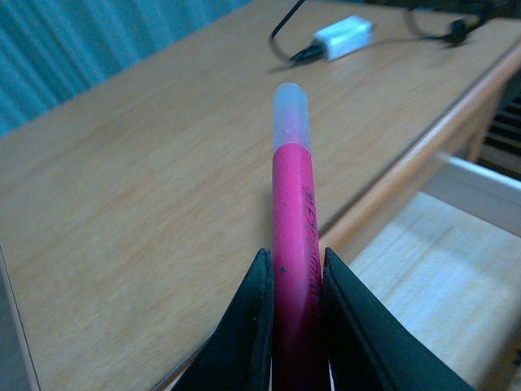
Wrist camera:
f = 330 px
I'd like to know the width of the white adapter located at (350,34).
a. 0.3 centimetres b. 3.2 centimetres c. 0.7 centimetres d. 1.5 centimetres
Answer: b.
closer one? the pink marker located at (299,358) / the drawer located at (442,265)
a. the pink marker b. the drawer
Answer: a.
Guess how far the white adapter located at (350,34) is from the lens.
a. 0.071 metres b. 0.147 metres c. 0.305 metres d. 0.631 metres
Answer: c.
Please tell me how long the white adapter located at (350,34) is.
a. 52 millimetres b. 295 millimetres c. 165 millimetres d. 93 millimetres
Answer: a.
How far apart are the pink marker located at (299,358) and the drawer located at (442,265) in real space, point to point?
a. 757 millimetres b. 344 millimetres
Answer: b.
